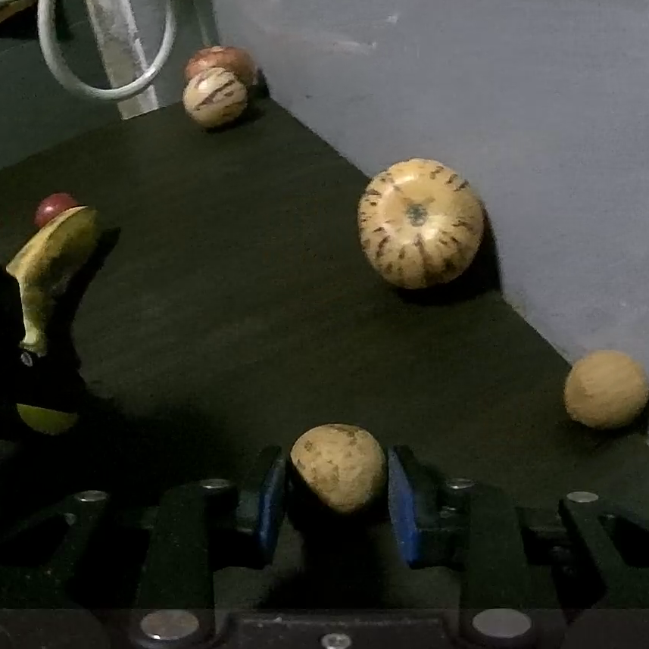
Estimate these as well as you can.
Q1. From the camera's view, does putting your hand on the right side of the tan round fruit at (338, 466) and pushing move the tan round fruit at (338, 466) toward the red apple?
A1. Yes.

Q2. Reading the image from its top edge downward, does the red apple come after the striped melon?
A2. No.

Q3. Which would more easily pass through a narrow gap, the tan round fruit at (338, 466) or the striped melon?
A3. The tan round fruit.

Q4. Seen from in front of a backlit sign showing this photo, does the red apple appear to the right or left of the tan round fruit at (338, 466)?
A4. Left.

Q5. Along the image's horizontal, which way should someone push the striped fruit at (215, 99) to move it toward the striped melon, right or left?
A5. Right.

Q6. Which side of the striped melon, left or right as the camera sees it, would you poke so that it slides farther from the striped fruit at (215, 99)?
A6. Left.

